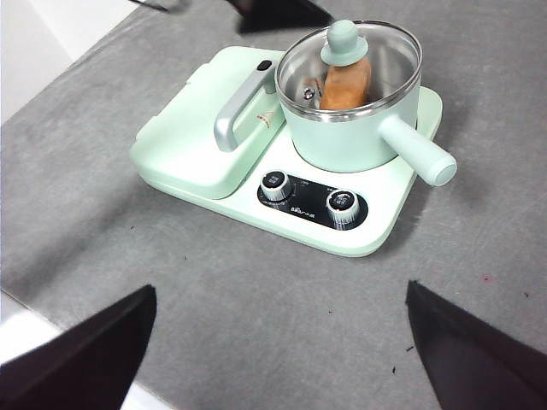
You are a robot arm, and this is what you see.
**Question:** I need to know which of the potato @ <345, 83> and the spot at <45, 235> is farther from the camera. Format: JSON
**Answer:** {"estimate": "spot at <45, 235>"}

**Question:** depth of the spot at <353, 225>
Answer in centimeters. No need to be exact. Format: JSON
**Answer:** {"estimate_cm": 40}

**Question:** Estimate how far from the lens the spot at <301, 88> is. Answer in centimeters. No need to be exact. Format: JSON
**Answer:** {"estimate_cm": 43}

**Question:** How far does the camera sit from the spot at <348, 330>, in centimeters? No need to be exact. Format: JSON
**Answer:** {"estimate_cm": 39}

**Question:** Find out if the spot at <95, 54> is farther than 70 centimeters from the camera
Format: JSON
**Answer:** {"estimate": true}

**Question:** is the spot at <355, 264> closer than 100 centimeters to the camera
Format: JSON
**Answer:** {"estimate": true}

